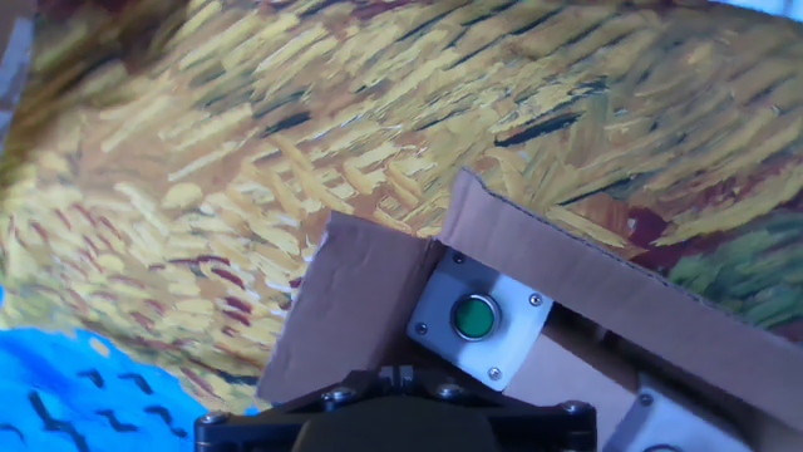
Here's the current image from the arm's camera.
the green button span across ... 2.5 cm
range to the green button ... 34.7 cm
